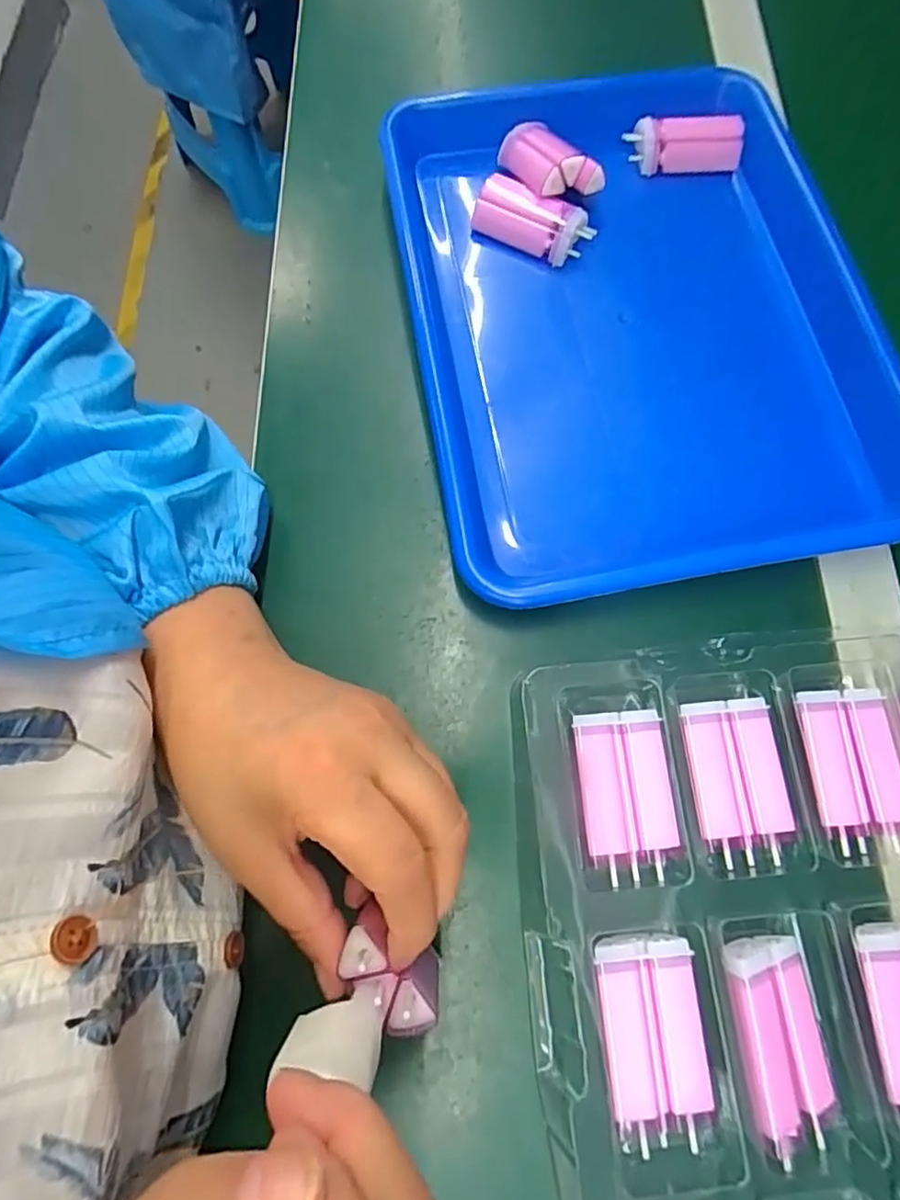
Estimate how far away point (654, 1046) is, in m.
0.232
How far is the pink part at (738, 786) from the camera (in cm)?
26.7
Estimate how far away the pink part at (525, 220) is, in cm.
36.7
